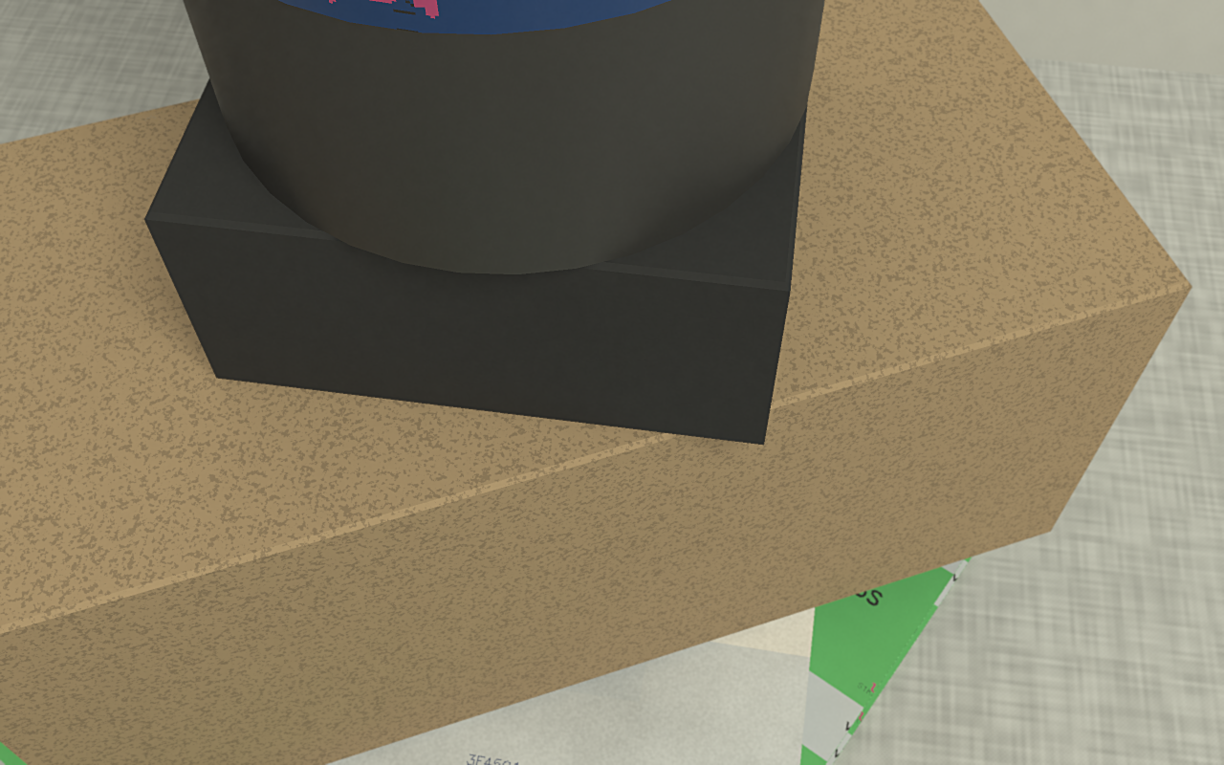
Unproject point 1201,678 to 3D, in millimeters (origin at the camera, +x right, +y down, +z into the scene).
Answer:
(139, 70, 307)

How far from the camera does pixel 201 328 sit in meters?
0.197

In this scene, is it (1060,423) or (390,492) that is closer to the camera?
(390,492)

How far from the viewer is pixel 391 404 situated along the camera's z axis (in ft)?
0.677

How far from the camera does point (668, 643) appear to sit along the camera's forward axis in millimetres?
272

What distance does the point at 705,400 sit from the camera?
19.3 centimetres

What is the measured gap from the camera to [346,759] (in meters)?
0.265

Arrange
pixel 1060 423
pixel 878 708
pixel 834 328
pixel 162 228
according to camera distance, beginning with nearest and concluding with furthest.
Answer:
pixel 162 228 < pixel 834 328 < pixel 1060 423 < pixel 878 708

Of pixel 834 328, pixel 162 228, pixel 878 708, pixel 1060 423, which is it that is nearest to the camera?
pixel 162 228

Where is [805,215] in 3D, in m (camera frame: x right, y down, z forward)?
(0.034, -0.029, 0.228)

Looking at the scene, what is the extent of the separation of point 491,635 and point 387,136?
0.381 ft

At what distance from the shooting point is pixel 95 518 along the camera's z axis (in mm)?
195

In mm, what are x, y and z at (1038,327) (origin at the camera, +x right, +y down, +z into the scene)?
(70, -9, 214)

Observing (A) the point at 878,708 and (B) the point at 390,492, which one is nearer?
(B) the point at 390,492

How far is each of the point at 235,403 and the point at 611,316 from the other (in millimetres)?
67

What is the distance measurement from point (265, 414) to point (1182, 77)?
33.7 cm

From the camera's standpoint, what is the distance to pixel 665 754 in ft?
0.871

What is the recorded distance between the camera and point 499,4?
134 mm

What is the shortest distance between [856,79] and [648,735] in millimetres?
137

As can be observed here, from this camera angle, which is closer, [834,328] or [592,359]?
[592,359]

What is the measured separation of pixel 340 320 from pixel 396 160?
1.64 inches

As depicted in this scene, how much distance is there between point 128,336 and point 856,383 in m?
0.119

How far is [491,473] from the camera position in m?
0.199
